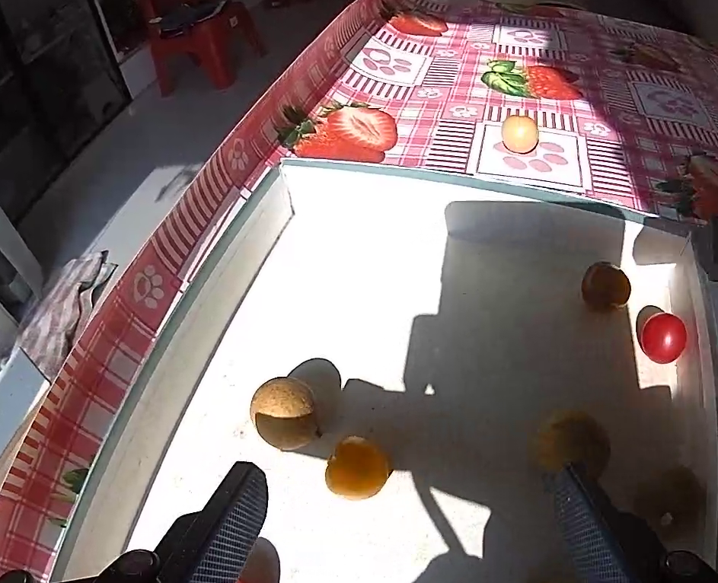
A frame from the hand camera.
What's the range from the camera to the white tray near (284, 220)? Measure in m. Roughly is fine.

0.25 metres

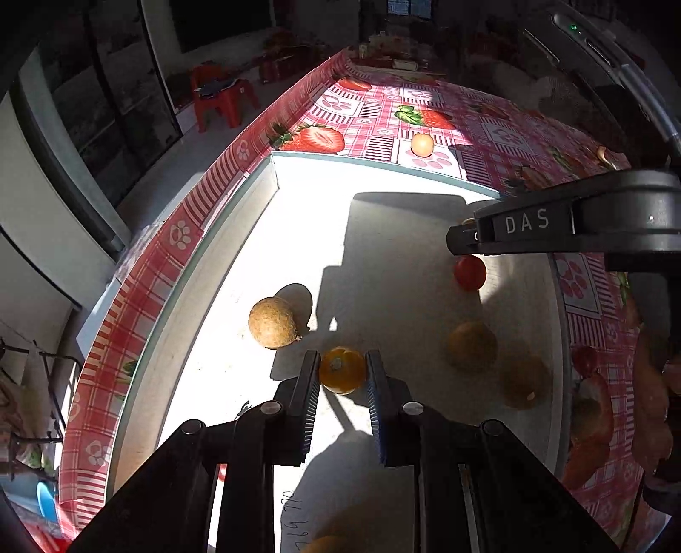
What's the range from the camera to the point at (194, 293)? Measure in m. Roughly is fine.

0.13 metres

